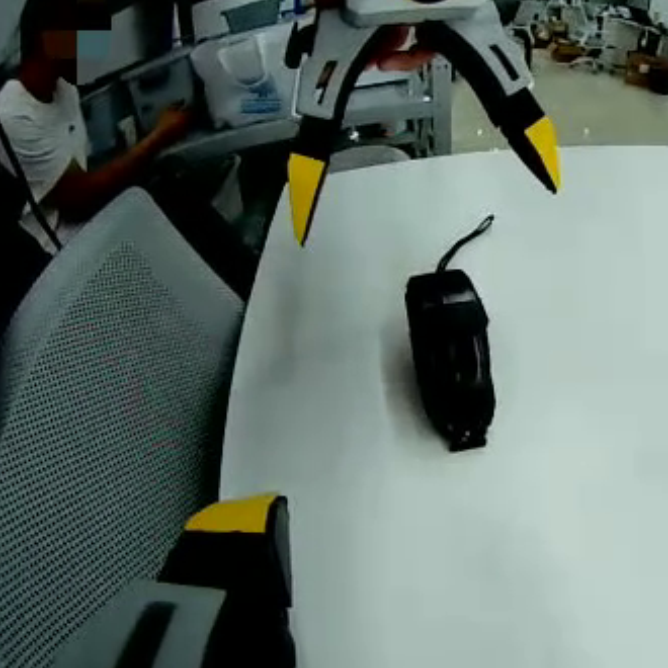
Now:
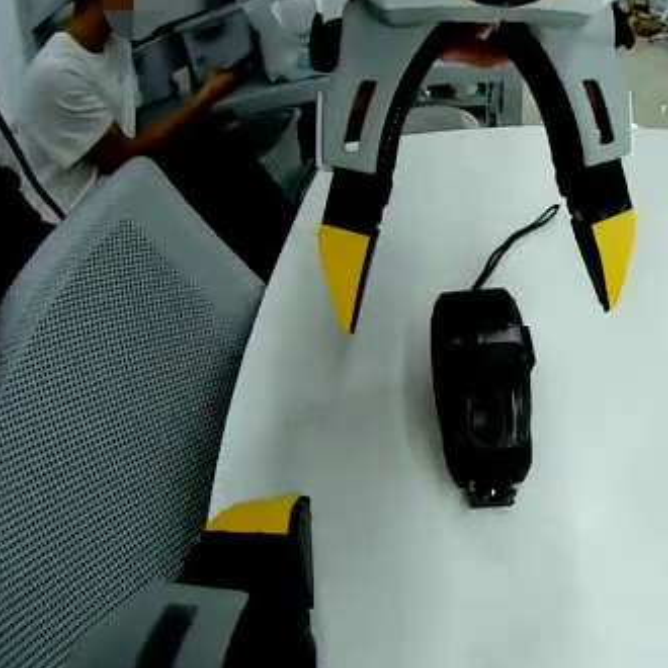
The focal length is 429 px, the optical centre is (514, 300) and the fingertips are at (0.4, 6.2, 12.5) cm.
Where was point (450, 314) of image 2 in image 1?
[420, 288]
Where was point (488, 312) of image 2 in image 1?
[450, 283]
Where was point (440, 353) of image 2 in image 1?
[415, 316]
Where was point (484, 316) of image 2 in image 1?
[447, 286]
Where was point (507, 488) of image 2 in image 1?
[480, 429]
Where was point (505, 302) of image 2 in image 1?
[462, 278]
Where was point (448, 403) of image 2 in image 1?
[426, 355]
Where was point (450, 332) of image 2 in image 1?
[421, 300]
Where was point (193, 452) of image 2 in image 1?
[197, 446]
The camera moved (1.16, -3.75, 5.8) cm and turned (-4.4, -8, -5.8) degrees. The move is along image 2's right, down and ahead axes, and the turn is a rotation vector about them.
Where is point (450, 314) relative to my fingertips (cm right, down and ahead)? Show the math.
Same point in image 1: (420, 288)
Lens distortion: small
Without the rotation = (420, 288) rotated by (4.4, 8, 5.8) degrees = (484, 249)
Parallax in y = 249 - 314 = -65 px
Pixels from centre = 249 - 300 = -51 px
Depth = (focal length * move down - pixels from centre * move ahead) / parallax = (429 * (-3.75) - (-51) * 5.8) / (-65) = (-1608.75 - (-295.8)) / (-65) = -1312.95 / (-65) = 20.2 cm
Right of the camera = (x - centre x) * depth / focal length = (450 - 514) * 20.2 / 429 = -3.0 cm
Down from the camera = (y - centre y) * depth / focal length = (314 - 300) * 20.2 / 429 = 0.7 cm
Offset = (right, down, depth) - fingertips = (-3.0, 0.7, 20.2) - (0.4, 6.2, 12.5) = (-3.4, -5.5, 7.7) cm
Is that point where the fingertips would close? no
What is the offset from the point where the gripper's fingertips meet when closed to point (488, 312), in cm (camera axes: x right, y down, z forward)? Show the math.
Same point in image 1: (450, 283)
Lens distortion: small
Without the rotation = (450, 283) rotated by (4.4, 8, 5.8) degrees = (514, 247)
Parallax in y = 247 - 312 = -65 px
Pixels from centre = 247 - 300 = -53 px
Depth = (focal length * move down - pixels from centre * move ahead) / parallax = (429 * (-3.75) - (-53) * 5.8) / (-65) = (-1608.75 - (-307.4)) / (-65) = -1301.35 / (-65) = 20.0 cm
Right of the camera = (x - centre x) * depth / focal length = (488 - 514) * 20.0 / 429 = -1.2 cm
Down from the camera = (y - centre y) * depth / focal length = (312 - 300) * 20.0 / 429 = 0.6 cm
Offset = (right, down, depth) - fingertips = (-1.2, 0.6, 20.0) - (0.4, 6.2, 12.5) = (-1.6, -5.6, 7.5) cm
Is that point where the fingertips would close? no
